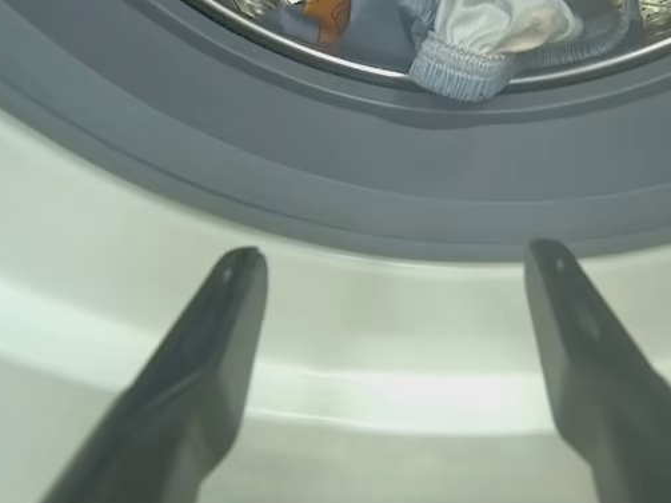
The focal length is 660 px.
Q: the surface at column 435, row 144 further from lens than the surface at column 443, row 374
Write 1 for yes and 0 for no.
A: 0
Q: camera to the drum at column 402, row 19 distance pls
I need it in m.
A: 0.198 m
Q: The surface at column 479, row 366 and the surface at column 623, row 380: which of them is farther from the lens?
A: The surface at column 479, row 366
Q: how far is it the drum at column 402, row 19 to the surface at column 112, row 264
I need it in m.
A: 0.117 m
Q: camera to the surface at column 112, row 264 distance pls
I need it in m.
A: 0.209 m
